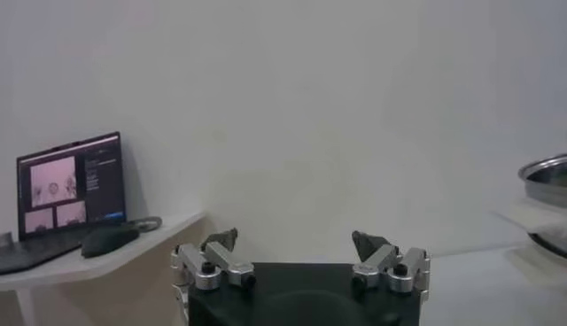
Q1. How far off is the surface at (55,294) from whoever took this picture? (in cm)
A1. 92.3 cm

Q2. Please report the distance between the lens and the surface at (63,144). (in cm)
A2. 86.7 cm

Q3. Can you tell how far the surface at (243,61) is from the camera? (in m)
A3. 0.726 m

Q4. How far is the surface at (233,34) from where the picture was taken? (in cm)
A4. 72.6 cm

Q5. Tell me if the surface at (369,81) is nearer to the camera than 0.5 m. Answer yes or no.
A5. no

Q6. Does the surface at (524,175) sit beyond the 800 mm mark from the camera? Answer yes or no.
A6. no

